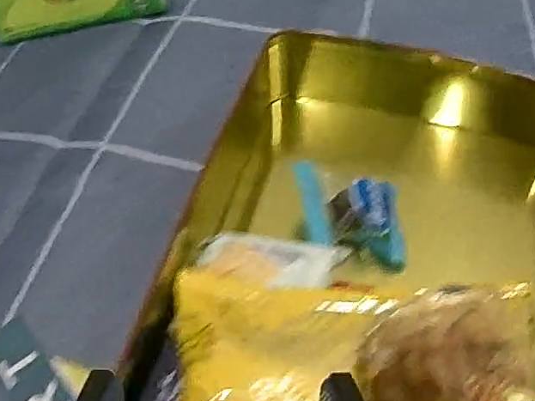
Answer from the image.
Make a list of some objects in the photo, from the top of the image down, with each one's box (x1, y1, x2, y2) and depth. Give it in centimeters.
1. blue candy wrapper: [293, 161, 406, 270]; 21.9 cm
2. white plastic packet: [196, 232, 349, 289]; 20.5 cm

